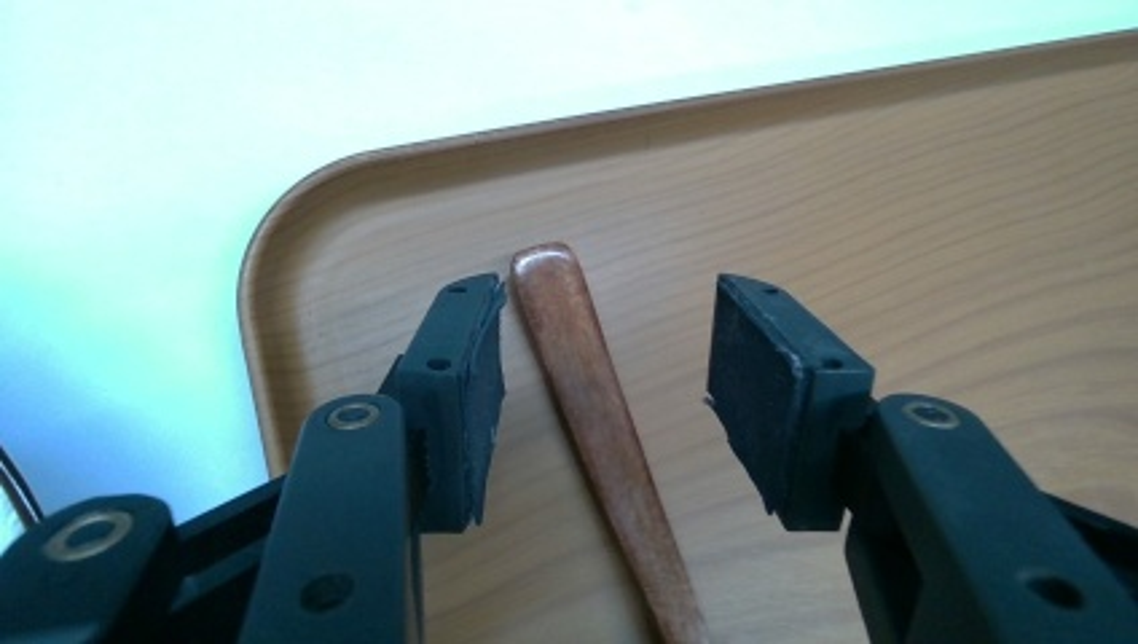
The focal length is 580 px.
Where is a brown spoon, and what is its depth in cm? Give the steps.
Pixel: (551, 288)
Edges: (580, 457), (636, 438)
Span in the image = √((636 − 580)² + (457 − 438)²) = 59 px
True span ≈ 1.3 cm
Distance from the camera = focal length × true span ÷ span in the image = 580 × 1.3 ÷ 59 = 12.8 cm
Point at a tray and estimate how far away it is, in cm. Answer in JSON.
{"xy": [919, 191], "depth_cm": 18.1}
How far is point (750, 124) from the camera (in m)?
0.171
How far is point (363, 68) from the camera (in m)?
0.153
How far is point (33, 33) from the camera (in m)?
0.136
